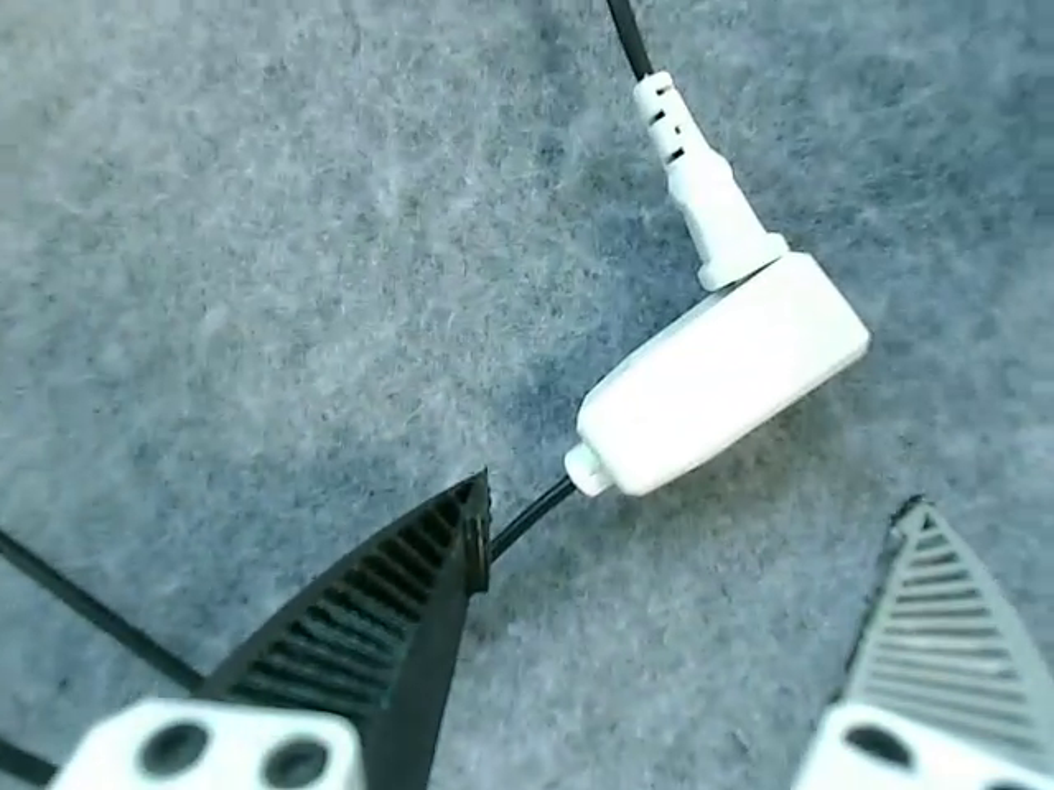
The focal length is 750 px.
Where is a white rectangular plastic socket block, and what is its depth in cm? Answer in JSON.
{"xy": [766, 341], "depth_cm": 14.6}
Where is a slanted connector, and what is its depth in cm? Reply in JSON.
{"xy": [733, 242], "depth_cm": 14.8}
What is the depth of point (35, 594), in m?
0.230
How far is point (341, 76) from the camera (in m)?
0.190
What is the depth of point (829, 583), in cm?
17.6
